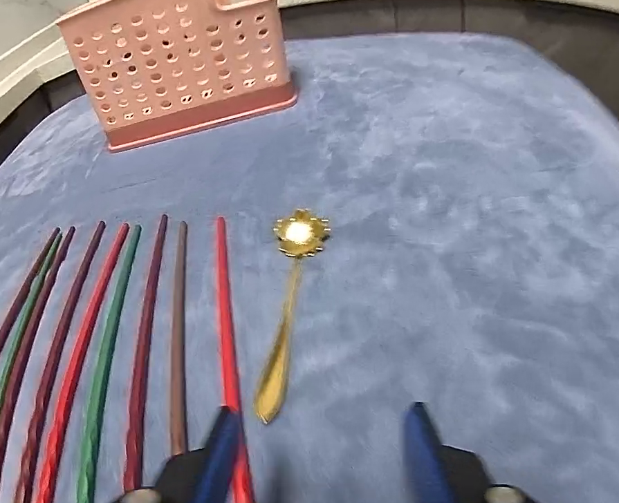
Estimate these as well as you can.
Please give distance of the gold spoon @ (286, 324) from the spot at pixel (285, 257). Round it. Approximately 5cm.
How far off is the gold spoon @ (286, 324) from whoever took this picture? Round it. Around 20cm.
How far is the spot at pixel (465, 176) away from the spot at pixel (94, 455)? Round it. Close to 27cm.
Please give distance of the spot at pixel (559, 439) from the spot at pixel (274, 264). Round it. That's roughly 17cm.
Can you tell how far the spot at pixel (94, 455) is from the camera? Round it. 16cm.
